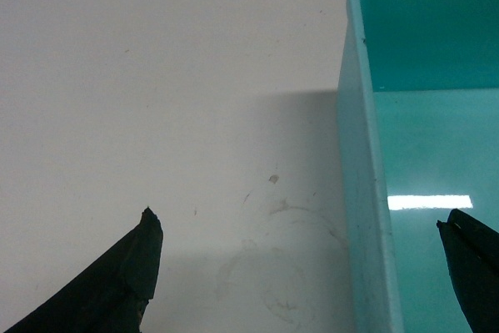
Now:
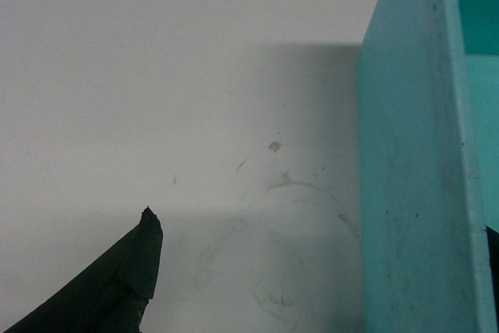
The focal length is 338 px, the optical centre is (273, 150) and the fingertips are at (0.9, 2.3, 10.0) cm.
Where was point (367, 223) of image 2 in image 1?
[350, 236]
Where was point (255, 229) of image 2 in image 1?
[262, 248]
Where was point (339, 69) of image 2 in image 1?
[322, 111]
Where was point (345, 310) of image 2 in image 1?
[339, 309]
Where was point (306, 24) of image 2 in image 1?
[293, 76]
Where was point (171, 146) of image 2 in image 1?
[190, 184]
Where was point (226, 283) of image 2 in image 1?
[241, 293]
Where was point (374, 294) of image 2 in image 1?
[358, 293]
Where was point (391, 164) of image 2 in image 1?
[357, 189]
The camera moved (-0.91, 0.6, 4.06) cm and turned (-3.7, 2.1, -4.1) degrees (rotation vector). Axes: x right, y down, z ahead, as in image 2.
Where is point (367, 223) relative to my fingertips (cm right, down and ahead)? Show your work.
In image 1: (350, 236)
Lens distortion: small
Corrected for the turn = (350, 236) rotated by (3.7, -2.1, 4.1) degrees = (331, 217)
Disparity in x = 331 - 367 = -36 px
Pixels from centre = 331 - 273 = 58 px
Depth = (focal length · move right - pixels from centre · move ahead) / disparity = (338 · (-0.91) - 58 · 4.06) / (-36) = (-307.58 - 235.48) / (-36) = -543.06 / (-36) = 15.1 cm
Right of the camera = (x - centre x) · depth / focal length = (367 - 273) · 15.1 / 338 = 4.2 cm
Down from the camera = (y - centre y) · depth / focal length = (223 - 150) · 15.1 / 338 = 3.3 cm
Offset = (right, down, depth) - fingertips = (4.2, 3.3, 15.1) - (0.9, 2.3, 10.0) = (3.3, 1.0, 5.1) cm
Between the fingers? no
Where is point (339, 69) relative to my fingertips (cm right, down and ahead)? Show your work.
In image 1: (322, 111)
Lens distortion: small
Corrected for the turn = (322, 111) rotated by (3.7, -2.1, 4.1) degrees = (313, 92)
Disparity in x = 313 - 339 = -26 px
Pixels from centre = 313 - 273 = 40 px
Depth = (focal length · move right - pixels from centre · move ahead) / disparity = (338 · (-0.91) - 40 · 4.06) / (-26) = (-307.58 - 162.4) / (-26) = -469.98 / (-26) = 18.1 cm
Right of the camera = (x - centre x) · depth / focal length = (339 - 273) · 18.1 / 338 = 3.5 cm
Down from the camera = (y - centre y) · depth / focal length = (69 - 150) · 18.1 / 338 = -4.3 cm
Offset = (right, down, depth) - fingertips = (3.5, -4.3, 18.1) - (0.9, 2.3, 10.0) = (2.6, -6.6, 8.1) cm
Between the fingers? no
